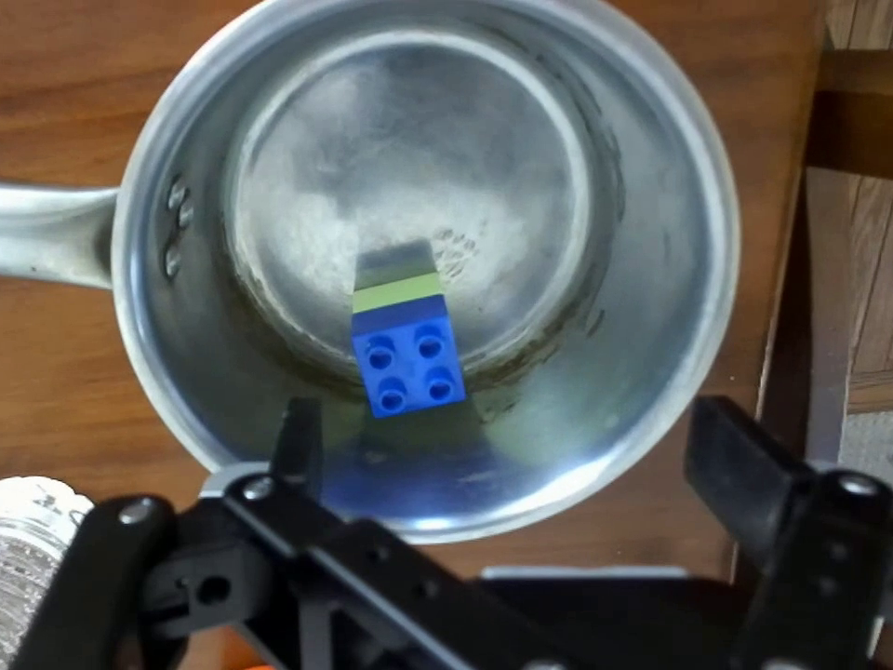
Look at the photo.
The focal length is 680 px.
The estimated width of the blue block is 30 millimeters.
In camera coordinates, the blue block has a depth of 205 millimeters.
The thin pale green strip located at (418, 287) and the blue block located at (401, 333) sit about 27 millimeters from each other.
